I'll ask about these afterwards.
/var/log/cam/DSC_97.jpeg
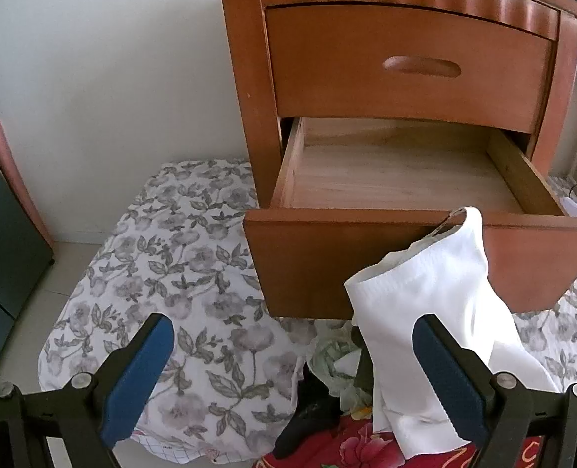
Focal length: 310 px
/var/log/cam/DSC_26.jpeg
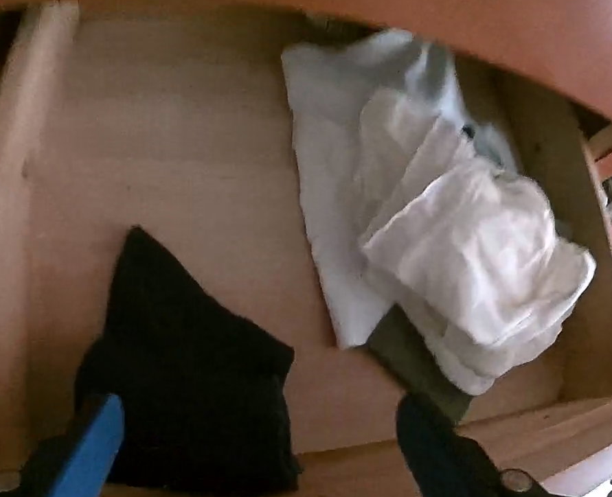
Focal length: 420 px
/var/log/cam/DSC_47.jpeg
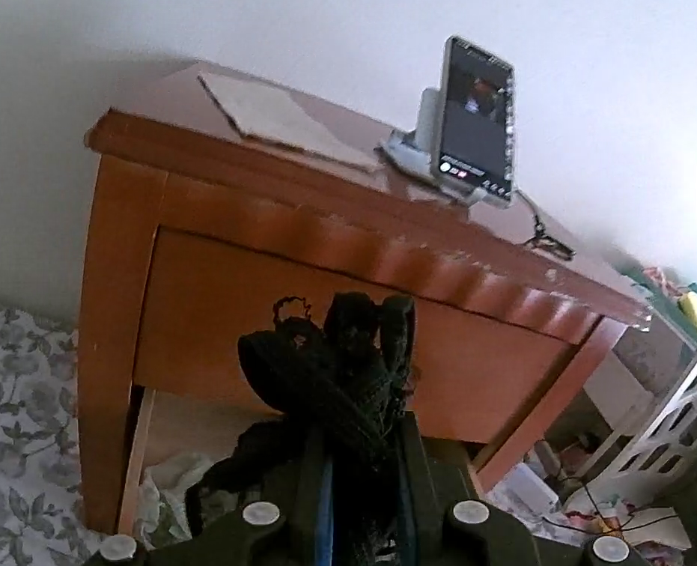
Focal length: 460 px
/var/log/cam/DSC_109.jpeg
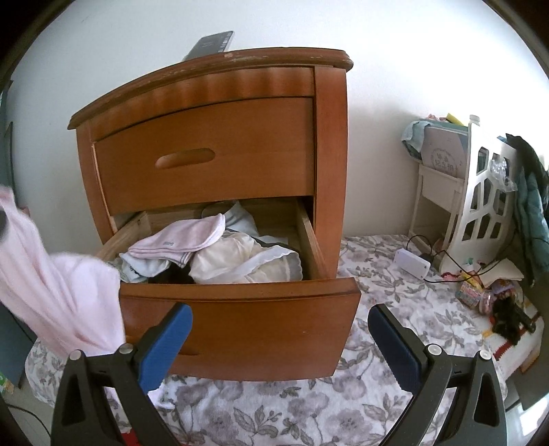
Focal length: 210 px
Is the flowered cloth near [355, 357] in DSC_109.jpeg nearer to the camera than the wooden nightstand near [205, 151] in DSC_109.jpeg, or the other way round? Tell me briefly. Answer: Going with the wooden nightstand.
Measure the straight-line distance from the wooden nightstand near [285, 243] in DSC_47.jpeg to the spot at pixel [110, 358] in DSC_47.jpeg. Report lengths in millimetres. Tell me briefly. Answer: About 166 mm apart.
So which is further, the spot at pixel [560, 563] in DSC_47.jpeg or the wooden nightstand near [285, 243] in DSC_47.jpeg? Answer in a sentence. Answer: The wooden nightstand near [285, 243] in DSC_47.jpeg is further away.
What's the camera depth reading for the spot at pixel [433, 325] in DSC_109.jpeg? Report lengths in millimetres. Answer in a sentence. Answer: Its depth is about 365 mm.
